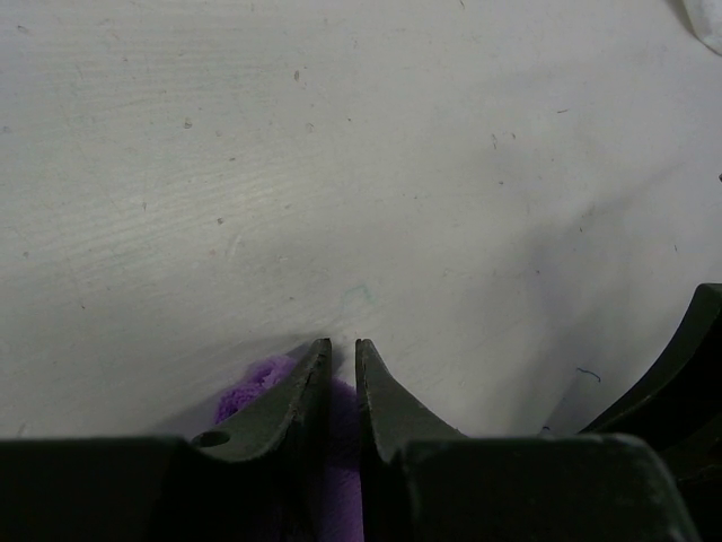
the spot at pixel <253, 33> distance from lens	14.8 centimeters
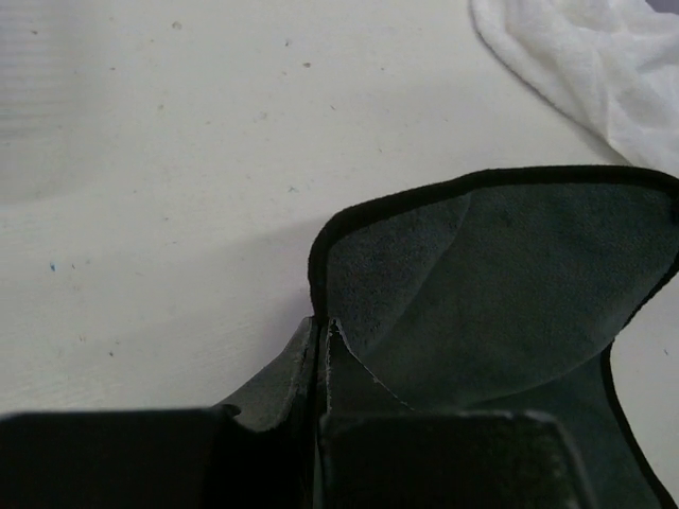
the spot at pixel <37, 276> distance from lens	23.8 centimeters
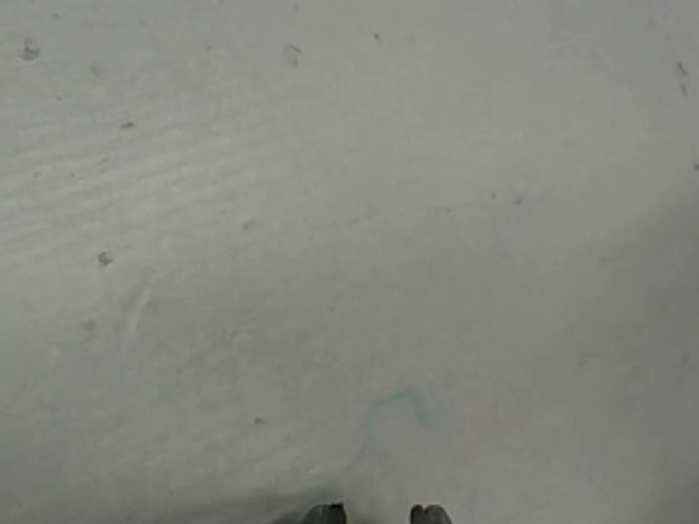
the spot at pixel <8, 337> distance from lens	13.3 centimeters
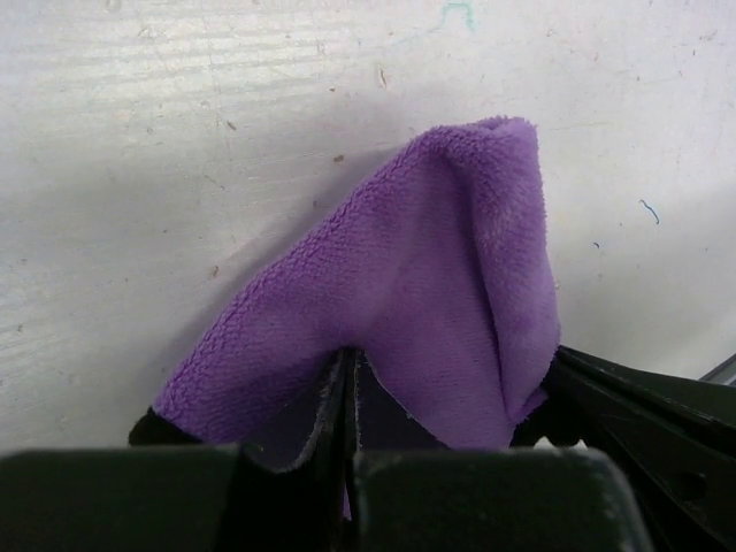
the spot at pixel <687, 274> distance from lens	26.6 centimeters
